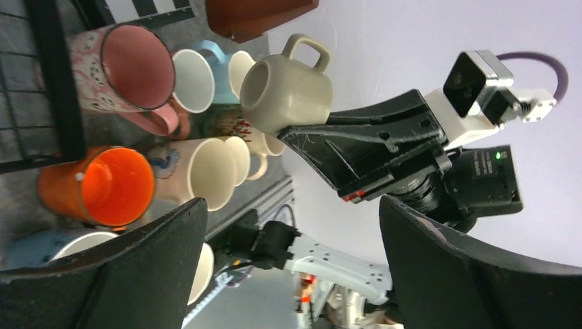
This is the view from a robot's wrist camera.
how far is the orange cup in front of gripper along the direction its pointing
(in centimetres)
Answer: Around 13.2 centimeters
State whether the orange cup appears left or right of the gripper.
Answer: Left
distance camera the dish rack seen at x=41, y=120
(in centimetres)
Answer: Around 30.7 centimeters
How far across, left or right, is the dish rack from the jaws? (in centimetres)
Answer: Left by 26.3 centimeters
